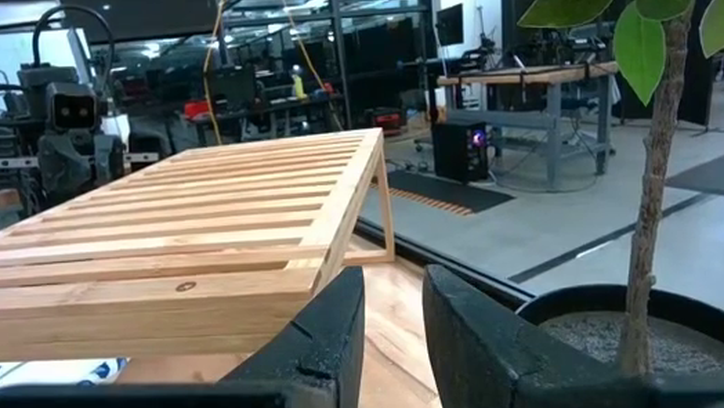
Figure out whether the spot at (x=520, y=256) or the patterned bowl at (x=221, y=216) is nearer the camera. No patterned bowl in view, so I can't say.
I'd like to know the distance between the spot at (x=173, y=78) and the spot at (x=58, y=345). 3.78 meters
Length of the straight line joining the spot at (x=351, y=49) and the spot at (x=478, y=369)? 4.60 meters
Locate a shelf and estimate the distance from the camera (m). (x=183, y=256), 0.21 meters
